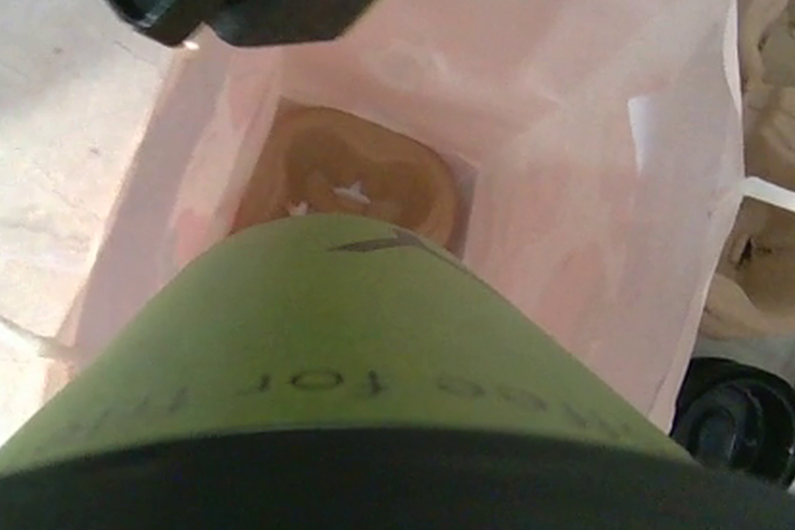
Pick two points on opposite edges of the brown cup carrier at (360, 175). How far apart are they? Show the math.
True size ≈ 11.4 cm
Endpoints: (255, 168), (458, 183)
Apparent size = √((458 − 255)² + (183 − 168)²) = 204 px
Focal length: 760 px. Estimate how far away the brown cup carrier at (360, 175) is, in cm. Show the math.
Distance from the camera = focal length × true size ÷ apparent size = 760 × 11.4 ÷ 204 = 42.5 cm
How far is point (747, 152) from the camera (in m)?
0.39
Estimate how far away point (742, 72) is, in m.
0.38
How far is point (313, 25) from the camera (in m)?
0.15
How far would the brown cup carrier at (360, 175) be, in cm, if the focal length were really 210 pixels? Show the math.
Distance from the camera = focal length × true size ÷ apparent size = 210 × 11.4 ÷ 204 = 11.7 cm
